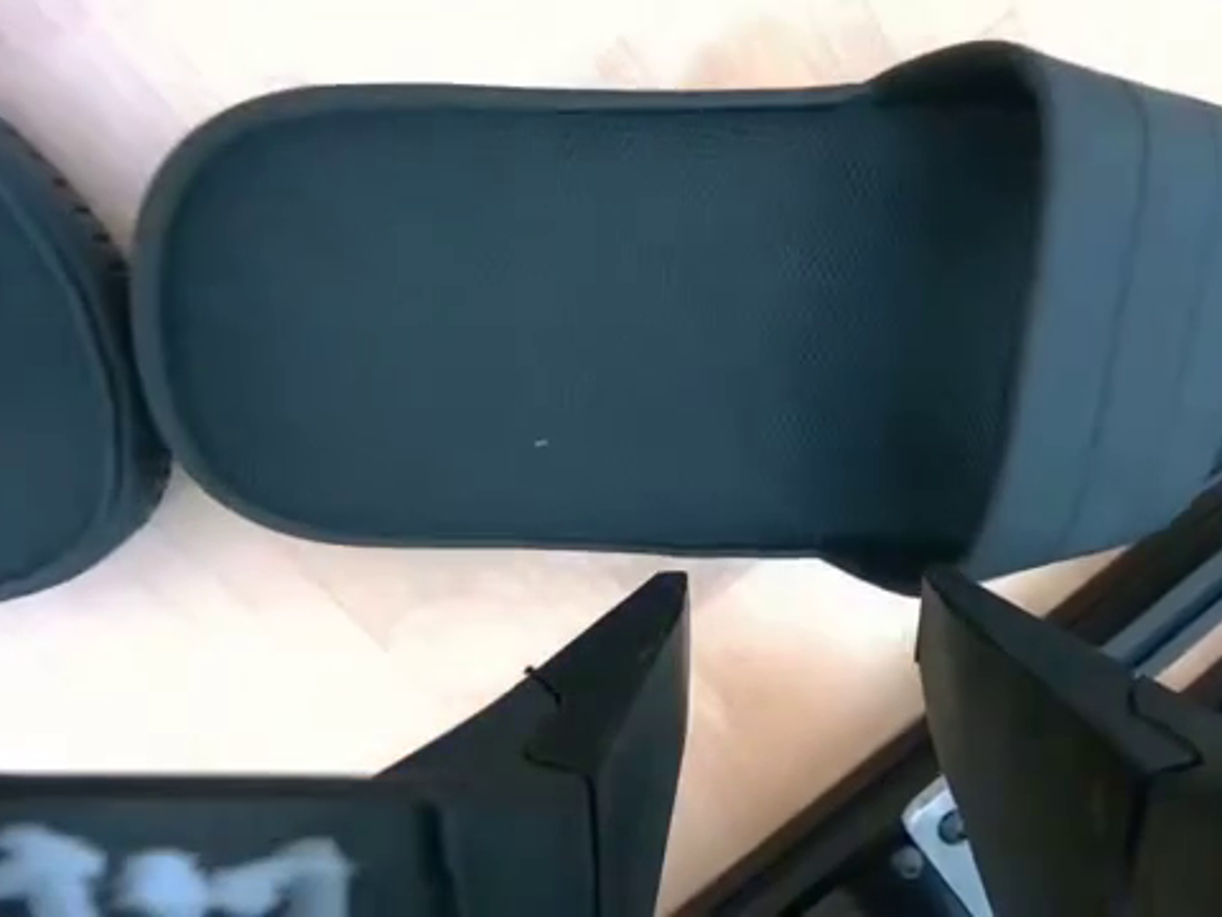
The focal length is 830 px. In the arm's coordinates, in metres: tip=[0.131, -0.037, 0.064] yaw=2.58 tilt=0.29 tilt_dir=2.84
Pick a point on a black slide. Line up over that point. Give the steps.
Black slide: at (884, 327)
Spot straight below the gripper: (672, 451)
Gap right in the picture ≈ 0.046 m
Gap up in the picture ≈ 0.027 m
Picture right, in the arm's axes = (cos(yaw), sin(yaw)) = (cos(2.58), sin(2.58)) = (-0.846, 0.533)
Picture up, in the arm's axes = (-sin(yaw), cos(yaw)) = (-0.533, -0.846)
Move = gap right * picture right + gap up * picture up = 0.046 * (-0.846, 0.533) + 0.027 * (-0.533, -0.846) = (-0.053, 0.002) m
Goal = tip + move = (0.131, -0.037) + (-0.053, 0.002) = (0.078, -0.035) m
Distance to move = sqrt((-0.053)^2 + 0.002^2) = 0.053 m
Lined up to begin with (within 0.02 m)? 0.053 >= 0.02, so no
